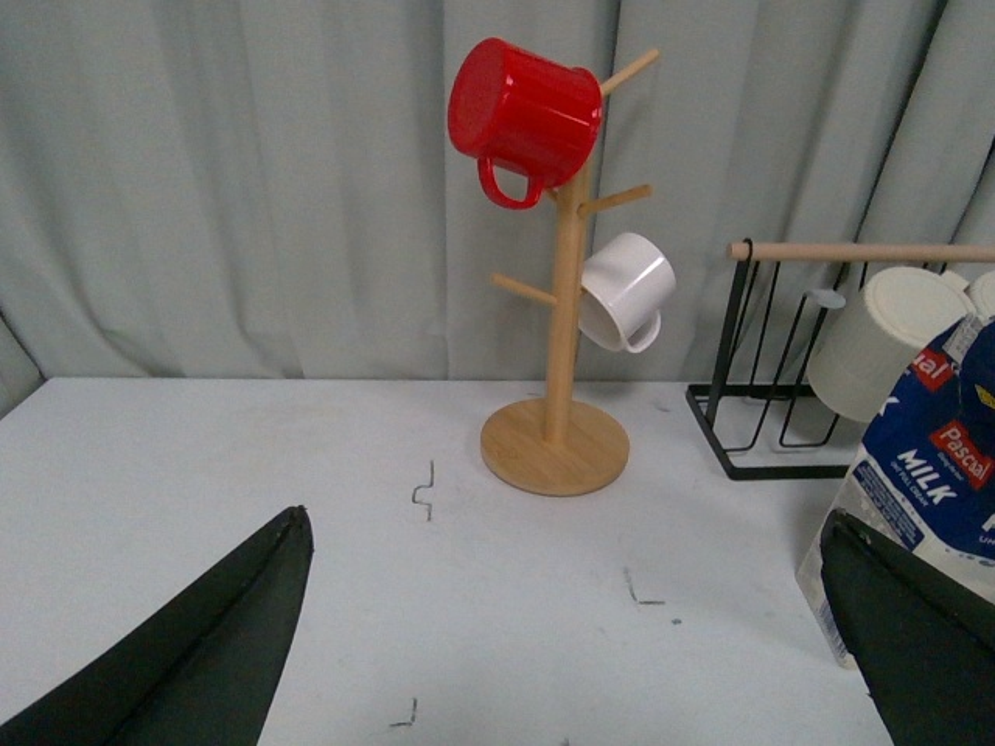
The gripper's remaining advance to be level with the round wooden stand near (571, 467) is 13 inches.
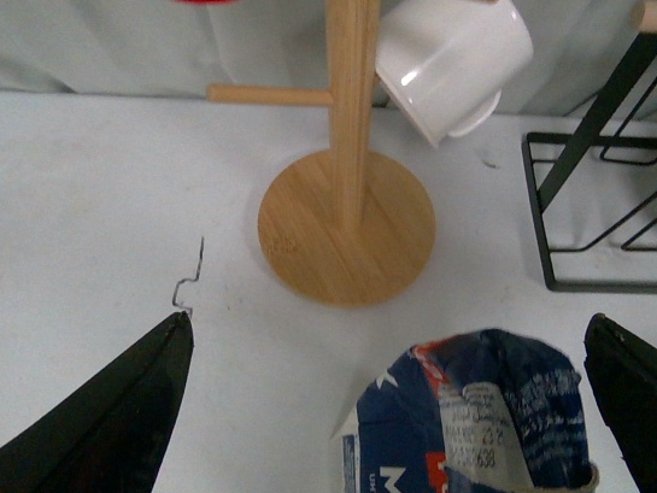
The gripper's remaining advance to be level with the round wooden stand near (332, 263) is 8 inches.
